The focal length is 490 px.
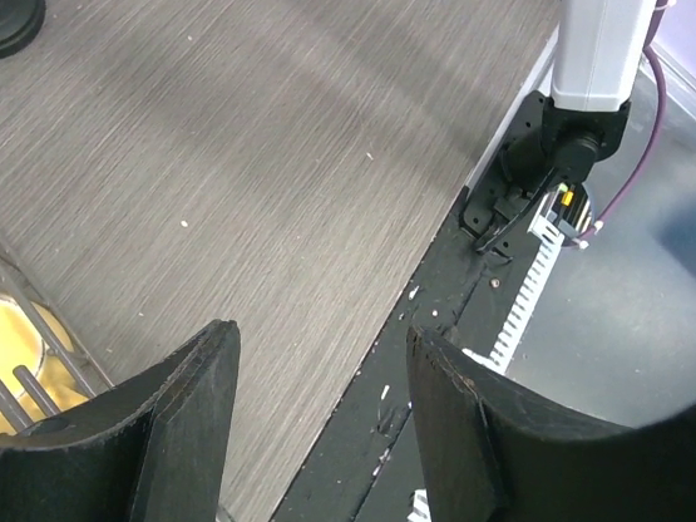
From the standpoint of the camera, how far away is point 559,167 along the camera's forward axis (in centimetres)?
44.9

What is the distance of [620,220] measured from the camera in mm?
574

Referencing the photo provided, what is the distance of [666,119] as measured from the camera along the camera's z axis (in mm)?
638

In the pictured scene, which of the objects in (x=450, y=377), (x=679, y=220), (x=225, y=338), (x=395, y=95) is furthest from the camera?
(x=679, y=220)

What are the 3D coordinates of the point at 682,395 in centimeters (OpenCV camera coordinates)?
(37.1, 15.0, 55.0)

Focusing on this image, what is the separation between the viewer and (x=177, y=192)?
0.404m

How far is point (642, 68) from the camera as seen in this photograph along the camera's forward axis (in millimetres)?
646

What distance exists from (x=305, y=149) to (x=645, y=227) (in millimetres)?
416

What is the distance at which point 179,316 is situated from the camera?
383 mm

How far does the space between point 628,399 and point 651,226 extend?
20.8 cm

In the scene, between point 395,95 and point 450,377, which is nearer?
point 450,377

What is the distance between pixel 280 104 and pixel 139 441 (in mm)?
422

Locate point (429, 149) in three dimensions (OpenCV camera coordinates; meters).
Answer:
(0.082, -0.112, 0.503)

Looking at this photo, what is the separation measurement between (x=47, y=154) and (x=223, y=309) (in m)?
0.182

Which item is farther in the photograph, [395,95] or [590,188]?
[590,188]

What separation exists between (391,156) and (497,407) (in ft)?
1.393

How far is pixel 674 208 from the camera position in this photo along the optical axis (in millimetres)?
610

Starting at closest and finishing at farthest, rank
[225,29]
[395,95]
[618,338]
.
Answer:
1. [225,29]
2. [395,95]
3. [618,338]

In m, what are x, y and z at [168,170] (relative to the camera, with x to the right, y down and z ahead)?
(-0.149, -0.076, 0.405)

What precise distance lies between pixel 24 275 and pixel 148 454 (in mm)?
343

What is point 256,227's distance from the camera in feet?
1.381

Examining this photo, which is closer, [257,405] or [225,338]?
[225,338]

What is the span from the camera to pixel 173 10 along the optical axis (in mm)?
437
